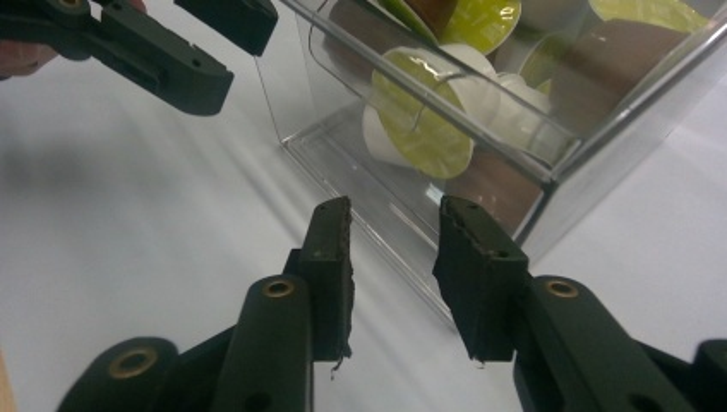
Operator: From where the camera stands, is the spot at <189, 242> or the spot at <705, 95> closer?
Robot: The spot at <189, 242>.
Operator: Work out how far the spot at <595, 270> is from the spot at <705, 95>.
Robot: Approx. 175 mm.
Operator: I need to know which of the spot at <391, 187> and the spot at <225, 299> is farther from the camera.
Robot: The spot at <391, 187>.
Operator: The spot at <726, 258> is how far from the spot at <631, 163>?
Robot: Approx. 63 mm.
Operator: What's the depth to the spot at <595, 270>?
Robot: Approx. 185 mm.
